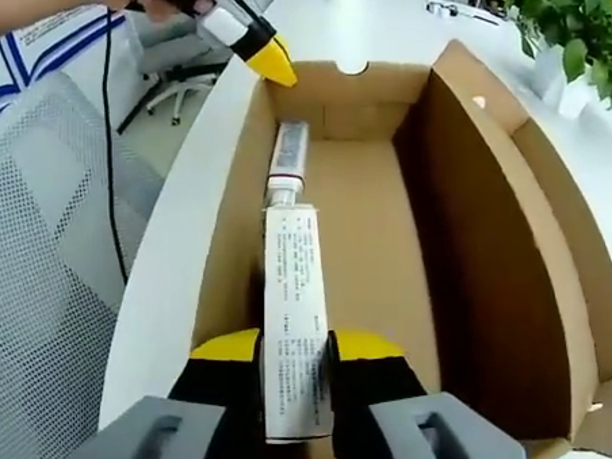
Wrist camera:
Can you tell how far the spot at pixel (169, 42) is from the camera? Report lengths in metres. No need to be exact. Approximately 1.46 metres.
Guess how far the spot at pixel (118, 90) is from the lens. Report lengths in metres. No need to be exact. It's 1.45 metres away.
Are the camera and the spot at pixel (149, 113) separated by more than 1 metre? yep
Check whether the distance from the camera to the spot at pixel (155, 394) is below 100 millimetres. nope
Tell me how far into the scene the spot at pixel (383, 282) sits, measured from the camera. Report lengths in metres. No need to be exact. Approximately 0.19 metres.
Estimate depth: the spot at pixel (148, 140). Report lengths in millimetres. Somewhere near 1539 millimetres.
